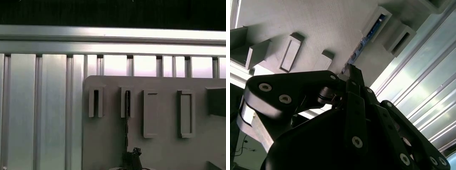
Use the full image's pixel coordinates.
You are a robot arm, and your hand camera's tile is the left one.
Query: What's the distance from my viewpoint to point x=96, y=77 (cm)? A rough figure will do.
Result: about 21 cm
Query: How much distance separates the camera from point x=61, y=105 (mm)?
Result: about 214 mm
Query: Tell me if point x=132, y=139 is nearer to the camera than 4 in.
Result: no
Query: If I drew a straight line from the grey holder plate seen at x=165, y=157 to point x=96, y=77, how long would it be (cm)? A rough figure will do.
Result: about 13 cm
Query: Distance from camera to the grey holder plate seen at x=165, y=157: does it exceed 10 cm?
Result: yes
